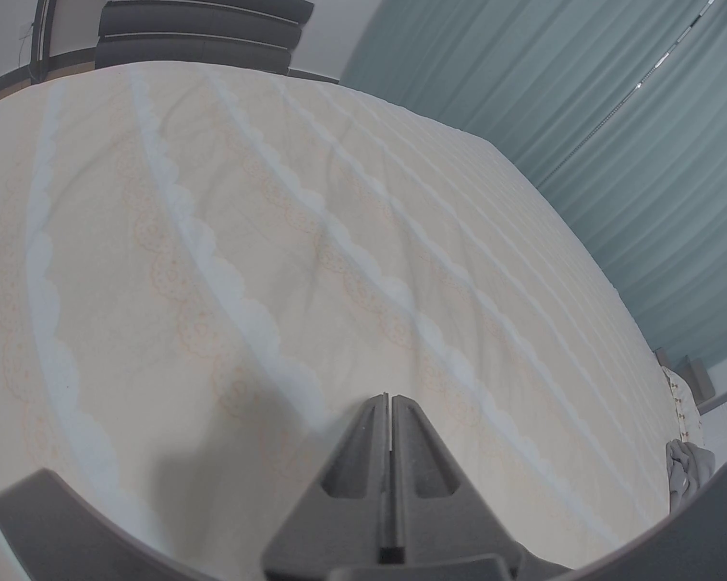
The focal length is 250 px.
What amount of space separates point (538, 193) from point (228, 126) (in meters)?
1.14

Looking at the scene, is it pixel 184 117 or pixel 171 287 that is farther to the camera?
pixel 184 117

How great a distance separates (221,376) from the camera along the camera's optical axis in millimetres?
87

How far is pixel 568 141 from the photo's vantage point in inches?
35.72

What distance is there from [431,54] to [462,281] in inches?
73.24

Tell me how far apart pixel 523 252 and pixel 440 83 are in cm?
160.8

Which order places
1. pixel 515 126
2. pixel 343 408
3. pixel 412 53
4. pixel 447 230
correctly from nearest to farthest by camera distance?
pixel 343 408, pixel 447 230, pixel 515 126, pixel 412 53

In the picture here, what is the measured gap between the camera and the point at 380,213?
192mm

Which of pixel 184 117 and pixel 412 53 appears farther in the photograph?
pixel 412 53

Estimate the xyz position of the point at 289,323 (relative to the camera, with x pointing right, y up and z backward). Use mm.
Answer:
(-34, -15, -112)

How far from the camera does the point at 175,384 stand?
7.7 centimetres

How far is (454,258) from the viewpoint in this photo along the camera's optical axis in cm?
20.7

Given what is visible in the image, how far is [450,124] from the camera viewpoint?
1323 mm

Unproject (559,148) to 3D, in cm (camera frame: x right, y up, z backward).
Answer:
(103.5, 75.9, -95.3)

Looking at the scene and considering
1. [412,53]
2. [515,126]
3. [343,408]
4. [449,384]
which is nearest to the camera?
[343,408]

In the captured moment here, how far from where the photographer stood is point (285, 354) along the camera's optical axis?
4.07 inches

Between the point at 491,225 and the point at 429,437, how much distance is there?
1.004 feet

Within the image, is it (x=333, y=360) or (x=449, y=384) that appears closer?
(x=333, y=360)

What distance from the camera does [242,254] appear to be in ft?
0.39

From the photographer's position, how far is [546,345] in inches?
8.14

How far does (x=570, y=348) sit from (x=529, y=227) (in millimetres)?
273

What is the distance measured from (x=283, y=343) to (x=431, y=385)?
0.08 metres

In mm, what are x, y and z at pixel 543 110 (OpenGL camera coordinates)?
(952, 974, -925)
